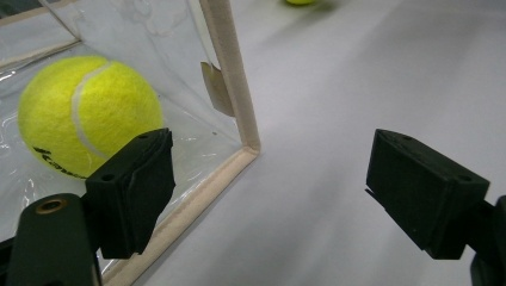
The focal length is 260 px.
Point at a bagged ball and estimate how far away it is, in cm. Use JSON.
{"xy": [84, 113], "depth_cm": 11.6}
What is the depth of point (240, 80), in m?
0.13
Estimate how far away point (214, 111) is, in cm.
19.3
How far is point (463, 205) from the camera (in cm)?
6.6
